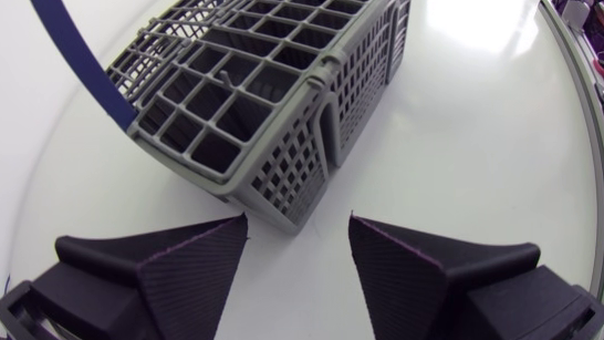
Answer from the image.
distant one of the basket at (279, 141), point (334, 261) ... point (334, 261)
point (334, 261)–the basket at (279, 141) distance (millimetres) ... 118
point (325, 65) observed depth (millimetres) ... 90
less depth (point (288, 105) vs point (431, 302)) ... point (431, 302)
camera depth of point (153, 40) (millimetres) ... 128
larger camera distance point (393, 338) or point (321, 58) ... point (321, 58)
distance point (393, 338) to point (153, 40) (millimetres) ... 199
Distance (point (325, 65), point (288, 105)) (millimetres) ... 23
